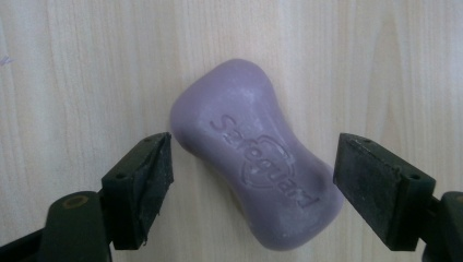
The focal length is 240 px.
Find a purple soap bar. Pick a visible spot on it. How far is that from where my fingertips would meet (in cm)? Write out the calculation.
Where the fingertips would meet: at (249, 144), depth ≈ 11.2 cm
Purple soap bar: at (230, 128), depth ≈ 11.0 cm
Ahead = object depth − fingertip depth = 11.0 − 11.2 = -0.2 cm
Right of the fingertips ≈ -0.9 cm
Down from the fingertips ≈ -0.8 cm
Distance = √(ahead² + right² + down²) = √((-0.2)² + (-0.9)² + (-0.8)²) = 1.2 cm
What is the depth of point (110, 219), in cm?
6.6
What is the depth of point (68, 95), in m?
0.126
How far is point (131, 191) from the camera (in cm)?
6.5
